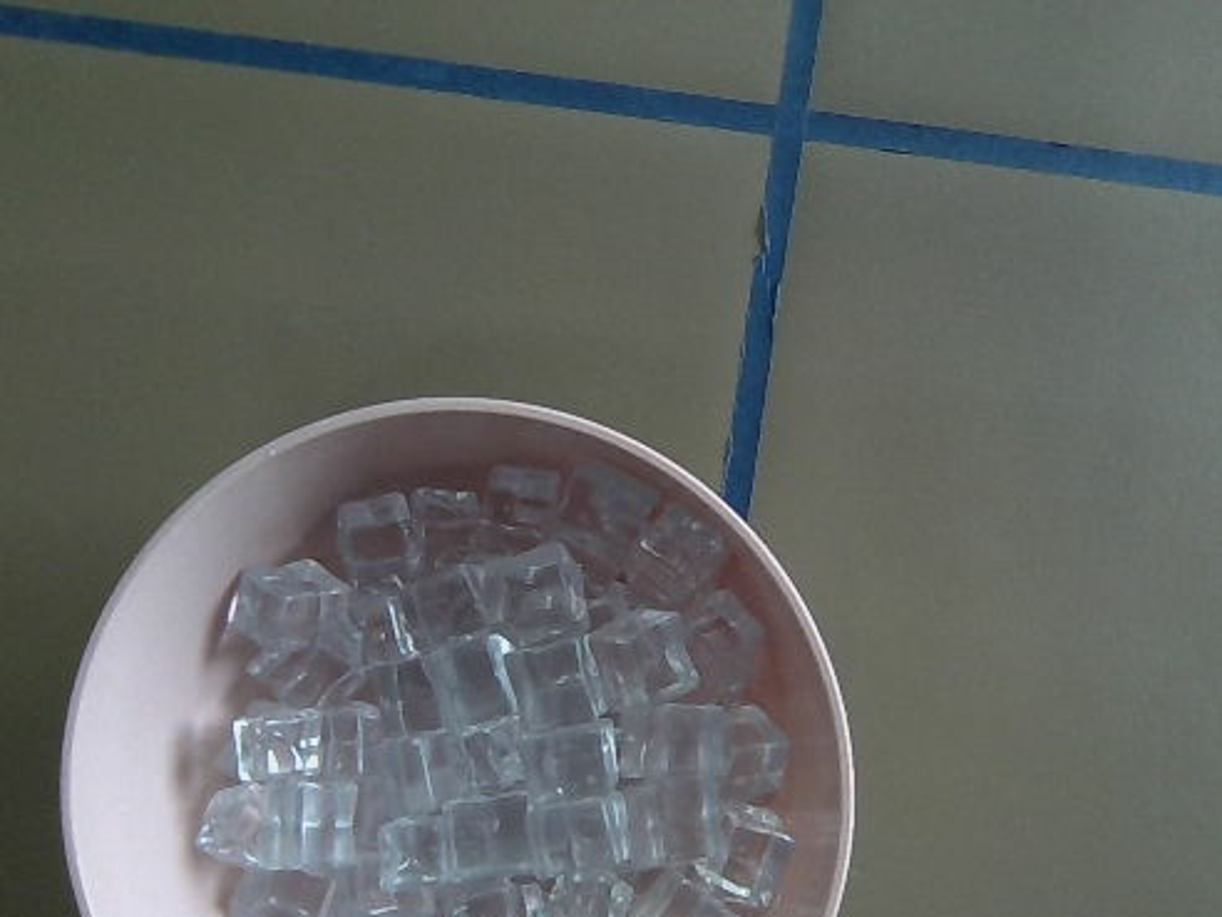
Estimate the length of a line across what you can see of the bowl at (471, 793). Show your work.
Actual size ≈ 20.3 cm
Opposite edges: (63, 793), (850, 793)
Apparent size = 850 - 63 = 787 px
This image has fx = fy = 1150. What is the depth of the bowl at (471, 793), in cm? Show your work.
Distance = focal length × actual size / apparent size = 1150 × 20.3 / 787 = 29.7 cm
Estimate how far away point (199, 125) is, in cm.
38.7
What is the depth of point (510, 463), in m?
0.335
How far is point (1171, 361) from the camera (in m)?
0.383
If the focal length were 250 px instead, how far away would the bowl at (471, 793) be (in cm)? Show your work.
Distance = focal length × actual size / apparent size = 250 × 20.3 / 787 = 6.4 cm
